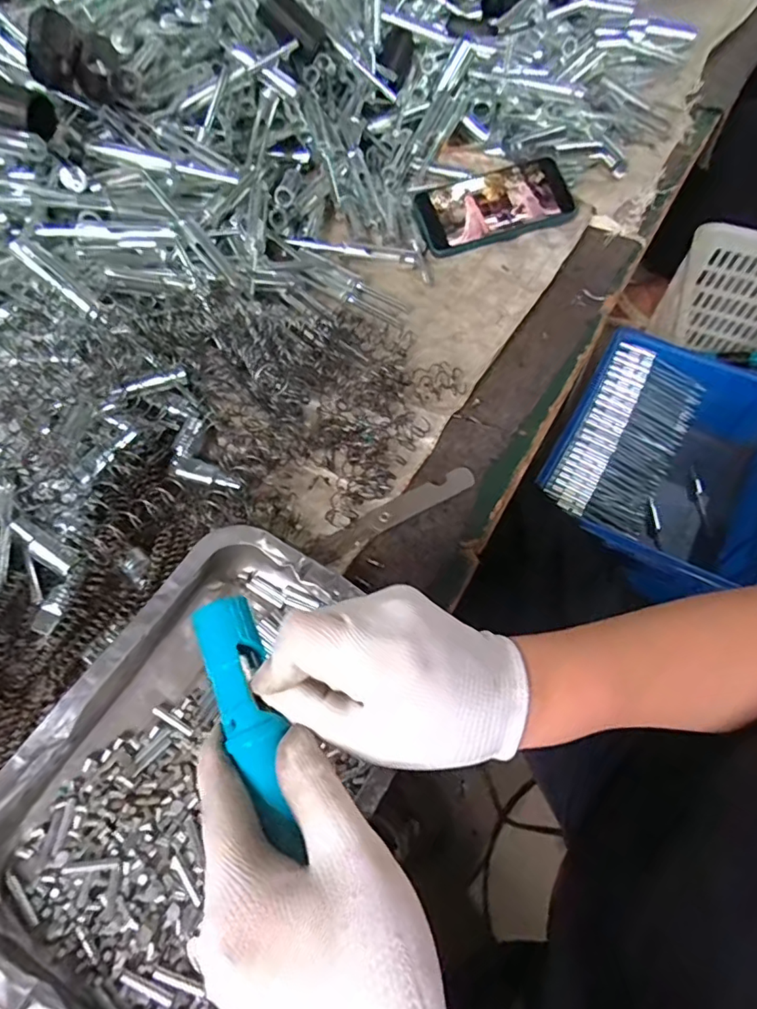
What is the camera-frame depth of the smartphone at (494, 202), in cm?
56.1
